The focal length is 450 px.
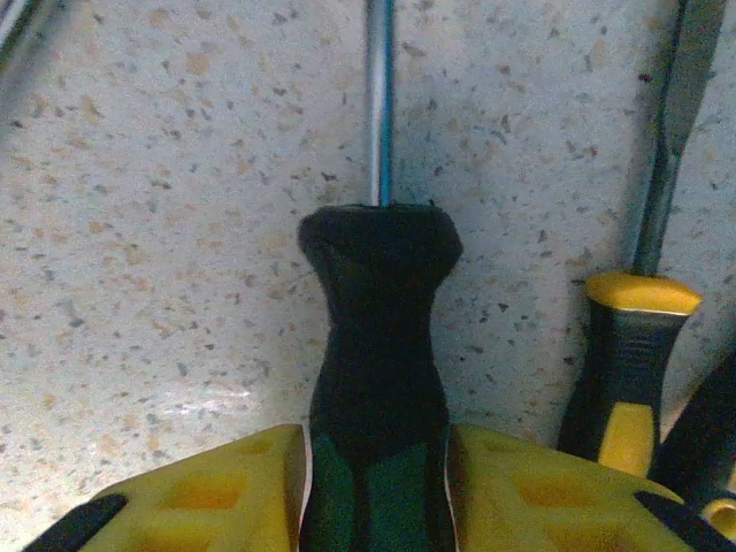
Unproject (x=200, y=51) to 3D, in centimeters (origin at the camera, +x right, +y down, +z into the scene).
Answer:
(-3.1, -4.3, 8.3)

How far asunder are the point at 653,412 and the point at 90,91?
0.398 feet

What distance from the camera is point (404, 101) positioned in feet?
0.27

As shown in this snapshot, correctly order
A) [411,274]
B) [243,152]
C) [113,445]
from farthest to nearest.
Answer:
[113,445] → [243,152] → [411,274]

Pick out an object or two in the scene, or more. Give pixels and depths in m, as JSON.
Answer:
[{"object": "black-and-green screwdriver handle", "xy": [380, 322], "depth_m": 0.068}, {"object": "yellow-black screwdriver", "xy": [627, 368], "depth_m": 0.079}]

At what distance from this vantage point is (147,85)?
0.281 ft

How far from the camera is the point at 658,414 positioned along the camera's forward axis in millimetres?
80

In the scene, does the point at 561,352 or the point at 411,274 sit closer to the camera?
the point at 411,274

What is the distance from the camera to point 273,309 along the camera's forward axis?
0.309 feet

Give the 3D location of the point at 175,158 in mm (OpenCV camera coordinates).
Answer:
(-38, -24, 88)

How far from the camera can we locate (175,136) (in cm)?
8.7

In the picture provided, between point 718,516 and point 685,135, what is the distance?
68mm

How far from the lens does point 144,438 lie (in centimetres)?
10.6

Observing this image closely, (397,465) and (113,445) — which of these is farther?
(113,445)

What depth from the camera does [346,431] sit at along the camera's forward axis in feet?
0.23

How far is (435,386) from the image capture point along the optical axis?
7.4 centimetres

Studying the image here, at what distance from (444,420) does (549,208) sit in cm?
4.3

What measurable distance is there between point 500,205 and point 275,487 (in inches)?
2.45
